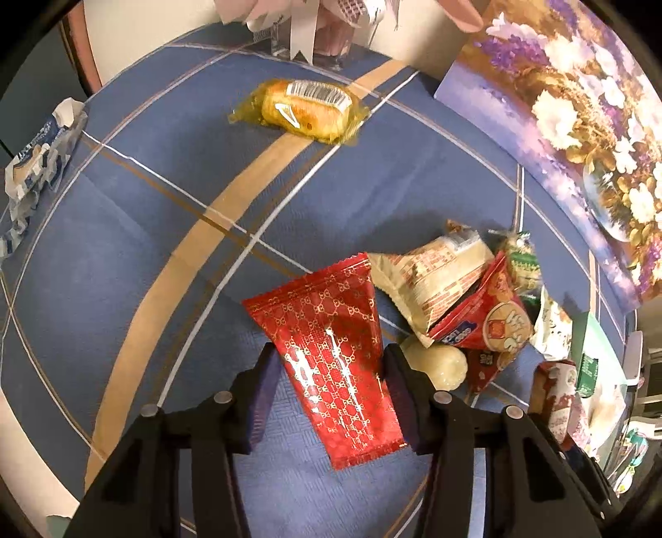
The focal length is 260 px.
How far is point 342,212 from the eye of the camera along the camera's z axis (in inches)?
7.04

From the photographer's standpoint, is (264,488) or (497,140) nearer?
(264,488)

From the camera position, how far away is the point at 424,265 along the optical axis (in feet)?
0.439

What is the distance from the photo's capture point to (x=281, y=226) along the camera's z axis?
0.551ft

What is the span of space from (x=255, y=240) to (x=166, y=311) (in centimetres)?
7.7

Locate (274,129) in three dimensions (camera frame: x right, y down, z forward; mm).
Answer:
(-48, -136, 190)

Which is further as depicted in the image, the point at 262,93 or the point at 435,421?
the point at 262,93

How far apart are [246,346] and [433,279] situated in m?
0.115

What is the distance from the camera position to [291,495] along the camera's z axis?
0.123m

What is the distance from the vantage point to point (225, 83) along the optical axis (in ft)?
0.665

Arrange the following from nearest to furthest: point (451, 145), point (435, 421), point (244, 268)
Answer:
point (435, 421)
point (244, 268)
point (451, 145)

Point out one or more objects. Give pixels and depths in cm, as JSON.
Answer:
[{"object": "blue cloth", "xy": [145, 215], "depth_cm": 15.2}]

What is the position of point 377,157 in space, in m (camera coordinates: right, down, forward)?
(0.041, -0.110, 0.200)

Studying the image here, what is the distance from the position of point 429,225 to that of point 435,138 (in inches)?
4.78

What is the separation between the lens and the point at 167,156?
0.168 m

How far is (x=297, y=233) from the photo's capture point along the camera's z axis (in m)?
0.169

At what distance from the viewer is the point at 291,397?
0.141m

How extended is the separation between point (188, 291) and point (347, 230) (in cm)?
11.6
